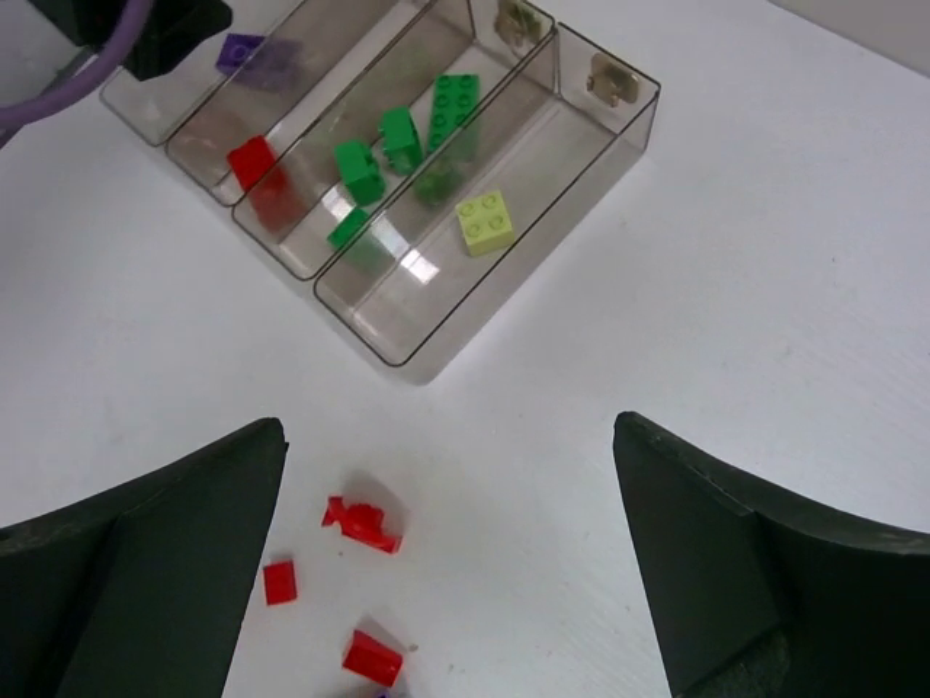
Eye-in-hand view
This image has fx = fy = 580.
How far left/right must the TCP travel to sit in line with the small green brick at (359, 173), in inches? It's 2.6 in to the left.
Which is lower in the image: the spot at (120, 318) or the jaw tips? In the image, the jaw tips appear lower than the spot at (120, 318).
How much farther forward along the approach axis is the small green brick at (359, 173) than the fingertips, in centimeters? That'd be 25.5 cm.
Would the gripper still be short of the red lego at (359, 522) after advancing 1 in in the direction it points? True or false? true
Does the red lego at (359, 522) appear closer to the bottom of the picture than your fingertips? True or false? True.
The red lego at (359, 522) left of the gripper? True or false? true
